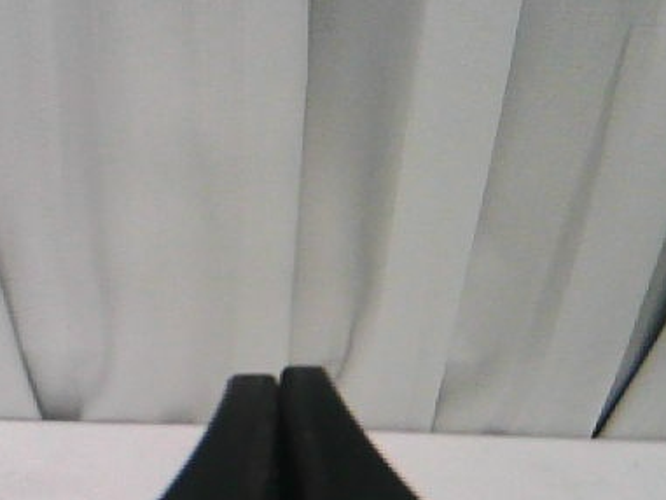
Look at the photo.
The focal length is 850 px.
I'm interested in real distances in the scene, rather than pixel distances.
If I drew a straight line from point column 647, row 86 to point column 556, row 467, how long would it be? No need to be exact.
Answer: I'd say 306 millimetres.
So how far away from us is point column 528, row 336 in this picture? No need to be exact.
Answer: About 566 millimetres.
Figure out whether point column 556, row 467 or point column 647, row 86 is nearer the camera.
Answer: Point column 647, row 86 is closer.
Depth to point column 603, row 448, please. No need to be exact.
Answer: Depth: 670 millimetres.
